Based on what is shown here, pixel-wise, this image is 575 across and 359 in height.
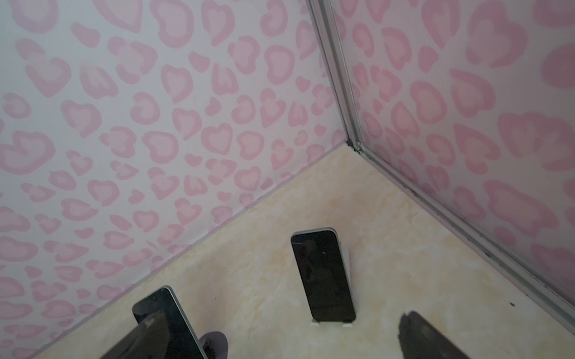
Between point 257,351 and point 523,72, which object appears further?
point 257,351

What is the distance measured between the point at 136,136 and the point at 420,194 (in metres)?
0.604

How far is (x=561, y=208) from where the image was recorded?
28.8cm

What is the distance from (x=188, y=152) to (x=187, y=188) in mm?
90

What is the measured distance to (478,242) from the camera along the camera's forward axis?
0.416 m

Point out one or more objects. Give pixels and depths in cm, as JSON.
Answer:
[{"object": "white stand", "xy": [348, 324], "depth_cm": 37.2}]

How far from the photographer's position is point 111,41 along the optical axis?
40.5cm

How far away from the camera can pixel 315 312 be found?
1.238ft

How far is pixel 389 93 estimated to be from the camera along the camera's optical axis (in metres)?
0.464

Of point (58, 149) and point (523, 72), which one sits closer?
point (523, 72)

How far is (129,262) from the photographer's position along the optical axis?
2.055ft

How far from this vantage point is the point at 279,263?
1.620ft

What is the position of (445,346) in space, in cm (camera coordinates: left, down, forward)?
(-4.8, 4.8, 7.2)

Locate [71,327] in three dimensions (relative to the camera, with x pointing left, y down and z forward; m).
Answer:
(0.621, 0.398, 0.657)

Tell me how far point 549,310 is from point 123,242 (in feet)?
2.606

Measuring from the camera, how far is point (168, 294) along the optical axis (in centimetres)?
37.1

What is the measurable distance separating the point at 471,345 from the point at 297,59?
536mm

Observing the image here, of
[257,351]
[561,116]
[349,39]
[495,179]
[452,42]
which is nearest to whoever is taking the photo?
[561,116]
